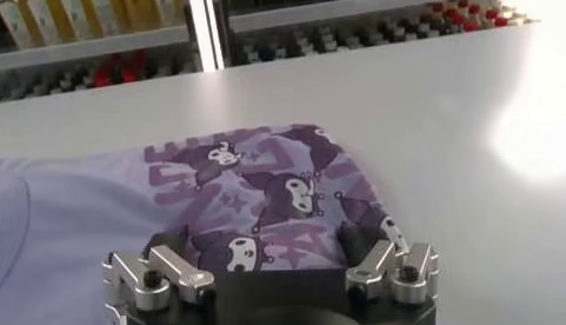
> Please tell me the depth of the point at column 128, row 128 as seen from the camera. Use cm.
The point at column 128, row 128 sits about 36.4 centimeters away.
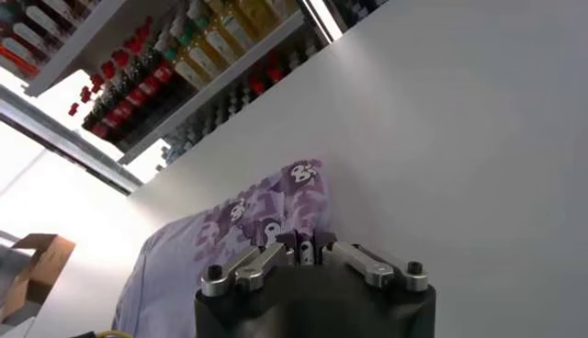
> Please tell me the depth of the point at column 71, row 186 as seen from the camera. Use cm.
The point at column 71, row 186 sits about 217.8 centimeters away.
